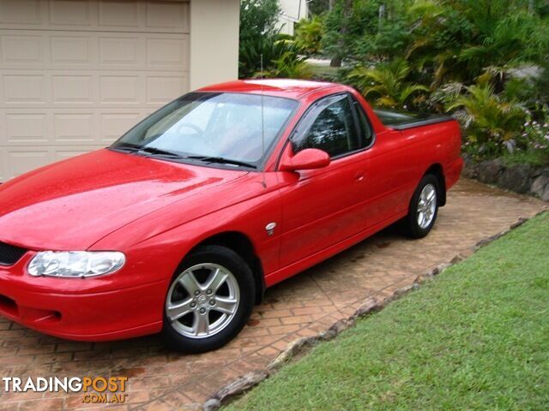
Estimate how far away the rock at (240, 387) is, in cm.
344.5
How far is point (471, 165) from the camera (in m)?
10.273
